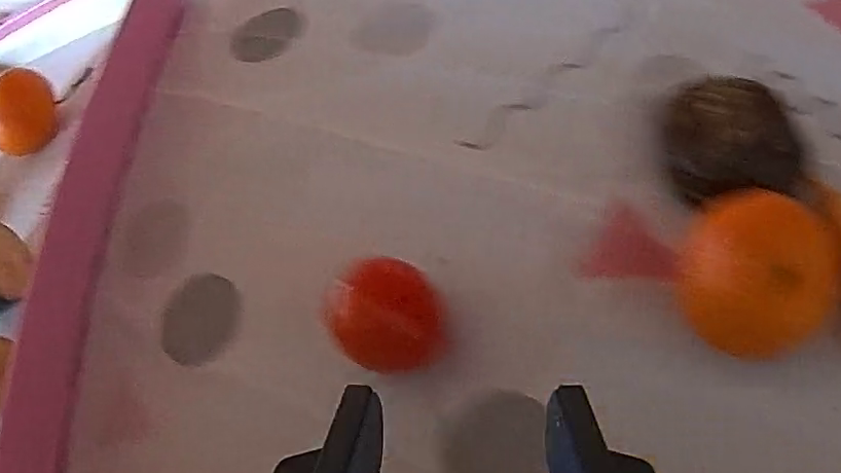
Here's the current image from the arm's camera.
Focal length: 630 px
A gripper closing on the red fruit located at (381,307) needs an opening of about 27 millimetres.
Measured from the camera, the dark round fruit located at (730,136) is 152 millimetres away.
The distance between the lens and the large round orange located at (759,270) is 124 millimetres.
